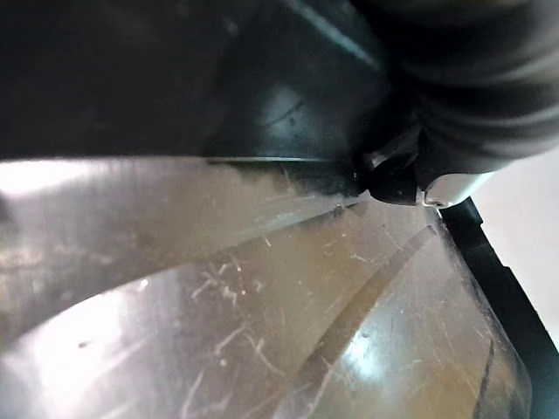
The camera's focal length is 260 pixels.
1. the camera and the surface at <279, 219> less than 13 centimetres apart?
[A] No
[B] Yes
B
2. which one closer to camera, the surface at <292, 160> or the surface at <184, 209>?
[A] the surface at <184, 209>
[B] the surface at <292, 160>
A
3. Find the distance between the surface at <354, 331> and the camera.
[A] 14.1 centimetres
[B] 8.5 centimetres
B
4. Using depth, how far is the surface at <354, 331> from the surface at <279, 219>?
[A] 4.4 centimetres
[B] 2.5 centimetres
A
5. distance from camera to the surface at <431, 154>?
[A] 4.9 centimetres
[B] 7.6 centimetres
B
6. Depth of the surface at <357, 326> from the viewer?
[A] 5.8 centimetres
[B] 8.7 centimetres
B
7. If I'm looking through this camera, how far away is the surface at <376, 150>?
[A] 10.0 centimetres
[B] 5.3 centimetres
A
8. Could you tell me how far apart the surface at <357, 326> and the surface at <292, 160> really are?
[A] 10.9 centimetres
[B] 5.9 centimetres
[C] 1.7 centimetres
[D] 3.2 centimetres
B
